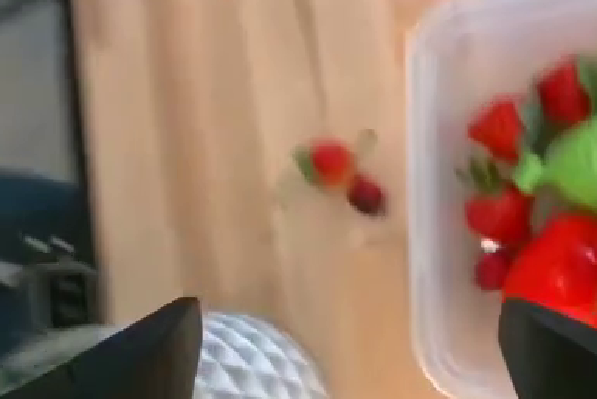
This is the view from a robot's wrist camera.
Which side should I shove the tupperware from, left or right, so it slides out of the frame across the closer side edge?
left

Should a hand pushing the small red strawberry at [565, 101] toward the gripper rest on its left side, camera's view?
no

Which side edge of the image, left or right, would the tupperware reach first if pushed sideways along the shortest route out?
right

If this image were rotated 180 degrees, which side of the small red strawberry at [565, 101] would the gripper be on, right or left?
right

